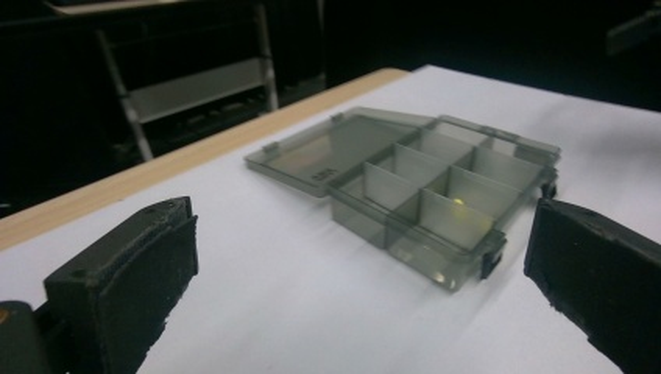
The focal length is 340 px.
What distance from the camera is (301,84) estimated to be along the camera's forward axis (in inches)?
99.63

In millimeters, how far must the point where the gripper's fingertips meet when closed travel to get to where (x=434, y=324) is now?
156

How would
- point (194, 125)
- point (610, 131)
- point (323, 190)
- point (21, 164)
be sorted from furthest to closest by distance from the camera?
point (194, 125)
point (21, 164)
point (610, 131)
point (323, 190)

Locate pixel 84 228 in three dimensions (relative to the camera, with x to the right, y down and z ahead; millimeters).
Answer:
(-229, 38, 313)

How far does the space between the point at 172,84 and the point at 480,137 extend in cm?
158.3

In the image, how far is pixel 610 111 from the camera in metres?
0.496

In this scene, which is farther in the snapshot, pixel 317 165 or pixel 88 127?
pixel 88 127

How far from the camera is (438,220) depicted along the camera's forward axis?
0.932 feet

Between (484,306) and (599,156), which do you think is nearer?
(484,306)

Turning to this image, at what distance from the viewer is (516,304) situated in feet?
0.785

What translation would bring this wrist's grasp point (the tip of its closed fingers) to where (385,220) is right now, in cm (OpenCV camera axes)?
(3.2, 1.8, 14.2)

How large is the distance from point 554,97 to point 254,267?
546mm

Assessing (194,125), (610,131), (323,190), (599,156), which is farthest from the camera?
(194,125)

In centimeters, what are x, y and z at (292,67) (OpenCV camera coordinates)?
(-27.5, -85.5, 241.9)

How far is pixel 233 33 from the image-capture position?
192.7cm

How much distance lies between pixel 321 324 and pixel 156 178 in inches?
11.04

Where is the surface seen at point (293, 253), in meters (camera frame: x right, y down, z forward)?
(-0.031, 0.055, 0.284)

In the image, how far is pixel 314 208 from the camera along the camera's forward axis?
33.2 centimetres

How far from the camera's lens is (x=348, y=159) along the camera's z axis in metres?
0.391

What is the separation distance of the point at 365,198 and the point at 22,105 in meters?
1.231

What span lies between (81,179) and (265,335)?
4.384ft

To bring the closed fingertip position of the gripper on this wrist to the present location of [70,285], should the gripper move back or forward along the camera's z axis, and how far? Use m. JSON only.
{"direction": "back", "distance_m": 0.061}

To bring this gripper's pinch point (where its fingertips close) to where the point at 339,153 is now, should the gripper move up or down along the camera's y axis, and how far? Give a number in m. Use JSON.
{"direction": "up", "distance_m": 0.048}

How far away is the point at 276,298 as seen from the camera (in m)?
0.248

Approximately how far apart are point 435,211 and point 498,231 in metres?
0.051

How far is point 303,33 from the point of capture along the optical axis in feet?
7.723

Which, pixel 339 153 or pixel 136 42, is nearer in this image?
pixel 339 153
